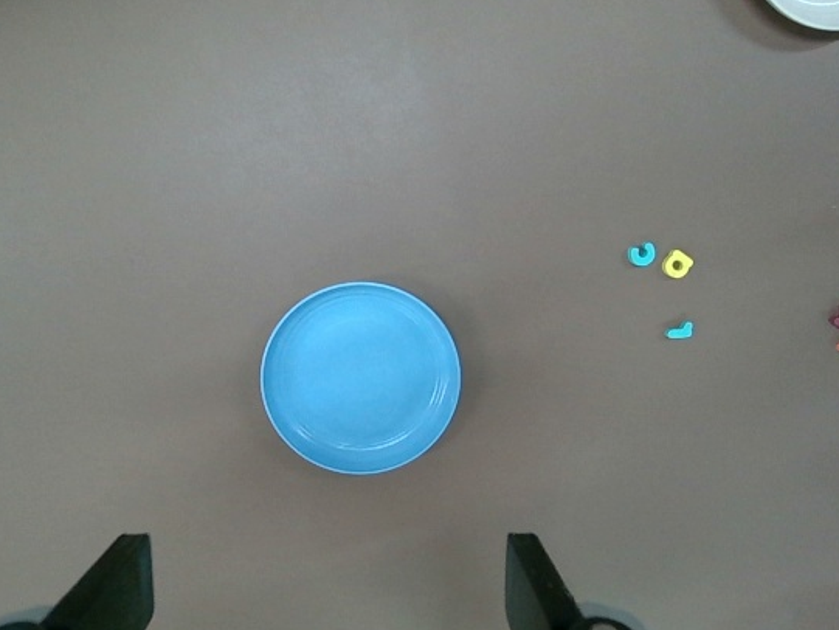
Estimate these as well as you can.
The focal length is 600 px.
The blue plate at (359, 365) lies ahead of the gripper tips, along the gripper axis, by 44.7 cm.
